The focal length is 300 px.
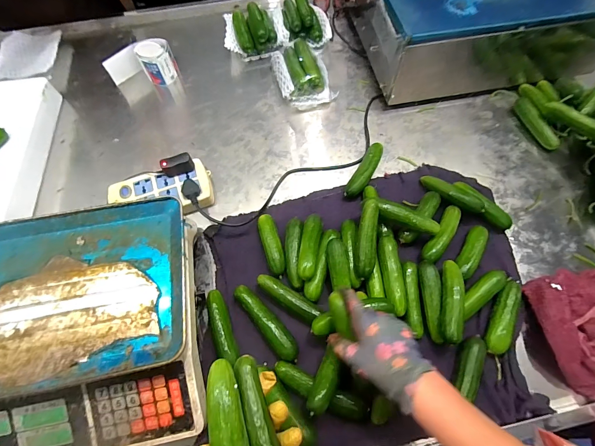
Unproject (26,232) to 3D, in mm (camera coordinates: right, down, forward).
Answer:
(-399, 15, 446)

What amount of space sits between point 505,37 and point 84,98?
0.984 m

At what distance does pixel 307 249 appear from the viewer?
1.599 feet

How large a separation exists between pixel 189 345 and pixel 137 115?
1.864ft

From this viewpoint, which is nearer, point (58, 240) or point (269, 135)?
point (58, 240)

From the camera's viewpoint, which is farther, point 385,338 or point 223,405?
point 385,338

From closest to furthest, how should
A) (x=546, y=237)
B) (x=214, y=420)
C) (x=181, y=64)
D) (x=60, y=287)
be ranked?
(x=214, y=420) → (x=60, y=287) → (x=546, y=237) → (x=181, y=64)

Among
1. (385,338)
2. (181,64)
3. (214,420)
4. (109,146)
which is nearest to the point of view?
(214,420)

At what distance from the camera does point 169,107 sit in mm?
730

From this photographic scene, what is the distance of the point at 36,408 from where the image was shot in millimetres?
383

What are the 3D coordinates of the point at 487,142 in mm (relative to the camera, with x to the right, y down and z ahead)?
(395, -167, 629)

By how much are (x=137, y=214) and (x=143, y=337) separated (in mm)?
181

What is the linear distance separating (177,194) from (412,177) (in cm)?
45.0

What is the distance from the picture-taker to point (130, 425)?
15.32 inches

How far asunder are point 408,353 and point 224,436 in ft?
0.678

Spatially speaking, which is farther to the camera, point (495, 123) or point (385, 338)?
point (495, 123)

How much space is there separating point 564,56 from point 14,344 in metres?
1.097

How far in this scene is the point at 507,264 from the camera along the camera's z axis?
0.517 m

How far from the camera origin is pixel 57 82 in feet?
2.400

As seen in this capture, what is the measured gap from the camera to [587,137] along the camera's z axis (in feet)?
1.900

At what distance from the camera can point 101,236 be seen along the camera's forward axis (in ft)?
1.465

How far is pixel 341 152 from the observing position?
62.5 cm

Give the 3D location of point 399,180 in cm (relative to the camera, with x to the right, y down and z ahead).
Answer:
(20.2, -8.4, 59.5)
